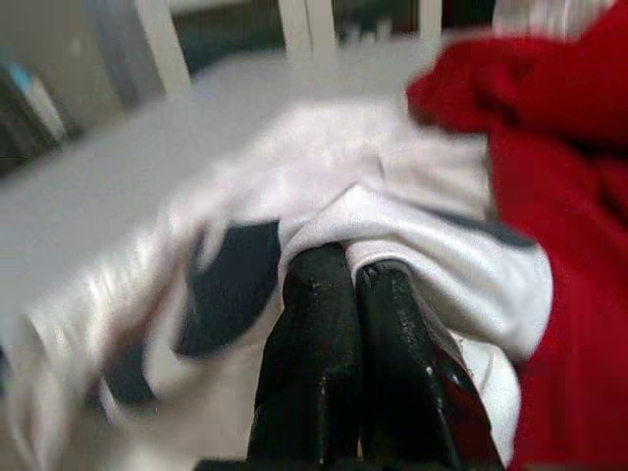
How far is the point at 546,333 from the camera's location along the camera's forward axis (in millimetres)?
111

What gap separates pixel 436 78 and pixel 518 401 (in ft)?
0.812

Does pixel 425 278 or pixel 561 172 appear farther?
pixel 561 172

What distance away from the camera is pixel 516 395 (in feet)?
0.301

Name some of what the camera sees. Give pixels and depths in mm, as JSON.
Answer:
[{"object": "white garment", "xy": [422, 246], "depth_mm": 92}]

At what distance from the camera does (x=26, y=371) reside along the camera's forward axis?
6.53 inches

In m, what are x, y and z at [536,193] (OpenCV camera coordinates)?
(0.104, -0.020, 0.187)

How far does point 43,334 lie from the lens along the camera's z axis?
0.589 ft

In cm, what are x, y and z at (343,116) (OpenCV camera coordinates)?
(2.5, -11.1, 36.9)

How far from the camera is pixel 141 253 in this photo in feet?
0.728

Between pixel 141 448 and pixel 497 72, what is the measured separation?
0.260 m

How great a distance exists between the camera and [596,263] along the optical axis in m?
0.142

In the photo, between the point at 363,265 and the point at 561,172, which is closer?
the point at 363,265

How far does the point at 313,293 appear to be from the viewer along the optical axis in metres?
0.070

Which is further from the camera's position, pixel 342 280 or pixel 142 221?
pixel 142 221

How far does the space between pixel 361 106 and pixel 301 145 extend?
0.312 feet

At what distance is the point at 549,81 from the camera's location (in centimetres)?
20.9

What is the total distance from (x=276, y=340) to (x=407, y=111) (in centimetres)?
32.5
